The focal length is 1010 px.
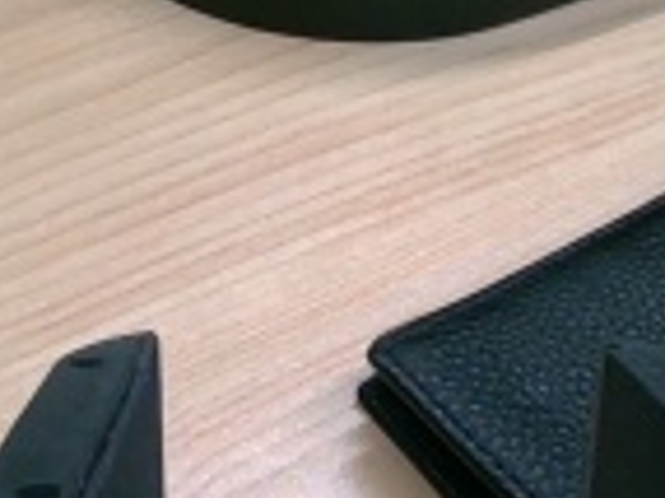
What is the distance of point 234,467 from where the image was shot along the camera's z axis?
164 mm

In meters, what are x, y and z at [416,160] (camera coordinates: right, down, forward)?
(0.018, -0.019, 0.226)

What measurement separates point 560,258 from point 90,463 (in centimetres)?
12.5

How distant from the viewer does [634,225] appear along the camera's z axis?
0.194 m

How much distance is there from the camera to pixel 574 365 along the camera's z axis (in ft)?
0.549

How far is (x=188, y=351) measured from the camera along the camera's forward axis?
181mm

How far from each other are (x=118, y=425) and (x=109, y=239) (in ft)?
0.394

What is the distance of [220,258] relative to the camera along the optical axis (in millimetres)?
199

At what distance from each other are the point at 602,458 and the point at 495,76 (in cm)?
16.4

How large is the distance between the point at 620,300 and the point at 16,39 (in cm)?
15.7

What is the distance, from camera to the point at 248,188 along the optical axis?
215 mm

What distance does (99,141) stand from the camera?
222 mm

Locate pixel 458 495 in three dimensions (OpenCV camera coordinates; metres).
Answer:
(0.020, 0.039, 0.159)

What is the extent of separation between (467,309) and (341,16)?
10.3cm

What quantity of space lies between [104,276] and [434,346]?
6.7cm

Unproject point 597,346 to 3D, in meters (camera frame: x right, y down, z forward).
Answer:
(0.044, 0.017, 0.170)

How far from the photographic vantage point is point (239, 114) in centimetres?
23.3

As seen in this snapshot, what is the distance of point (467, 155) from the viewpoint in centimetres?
22.8
